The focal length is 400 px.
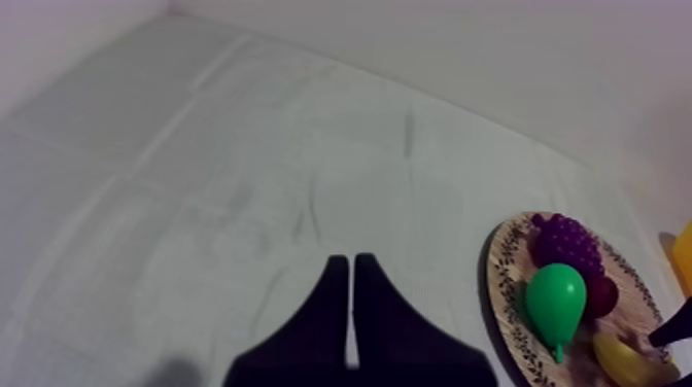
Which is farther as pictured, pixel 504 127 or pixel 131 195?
pixel 504 127

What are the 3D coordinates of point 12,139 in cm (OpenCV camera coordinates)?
(-39.2, -6.8, 34.3)

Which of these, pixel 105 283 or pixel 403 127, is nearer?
pixel 105 283

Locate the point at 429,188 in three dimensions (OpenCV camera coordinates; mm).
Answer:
(100, -9, 470)

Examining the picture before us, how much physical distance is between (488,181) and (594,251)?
182 millimetres

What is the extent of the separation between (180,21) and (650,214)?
3.252 ft

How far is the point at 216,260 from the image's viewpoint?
325 millimetres

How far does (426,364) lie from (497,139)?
0.615 m

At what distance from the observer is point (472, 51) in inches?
23.54

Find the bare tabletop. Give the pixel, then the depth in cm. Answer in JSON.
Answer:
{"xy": [256, 185], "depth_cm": 40.0}

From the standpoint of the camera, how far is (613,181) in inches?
26.54

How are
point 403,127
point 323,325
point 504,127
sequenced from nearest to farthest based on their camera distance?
point 323,325 < point 403,127 < point 504,127

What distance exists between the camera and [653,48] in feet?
1.623

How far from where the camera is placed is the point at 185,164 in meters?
0.396

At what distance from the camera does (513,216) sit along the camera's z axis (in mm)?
466

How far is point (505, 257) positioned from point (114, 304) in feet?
1.245

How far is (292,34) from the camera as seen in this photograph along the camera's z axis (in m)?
0.642

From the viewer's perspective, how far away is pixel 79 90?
43.1 cm
